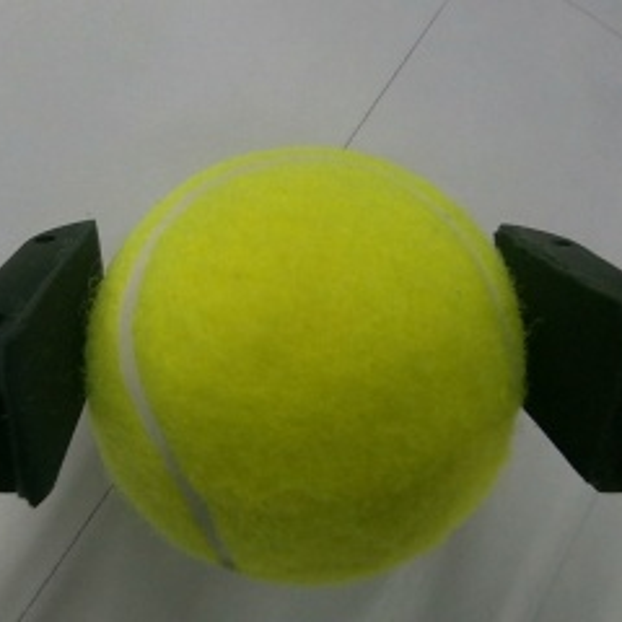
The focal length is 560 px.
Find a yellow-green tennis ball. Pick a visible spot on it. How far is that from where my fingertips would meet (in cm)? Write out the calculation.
Where the fingertips would meet: pixel (283, 286), depth ~ 10.8 cm
Yellow-green tennis ball: pixel (307, 338), depth ~ 7.7 cm
Ahead = object depth - fingertip depth = 7.7 - 10.8 = -3.1 cm
Right of the fingertips ~ 0.2 cm
Down from the fingertips ~ 0.8 cm
Distance = sqrt(ahead**2 + right**2 + down**2) = sqrt((-3.1)**2 + 0.2**2 + 0.8**2) = 3.2 cm
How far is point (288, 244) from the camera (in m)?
0.080
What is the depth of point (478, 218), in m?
0.136
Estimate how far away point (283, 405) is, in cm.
7.7
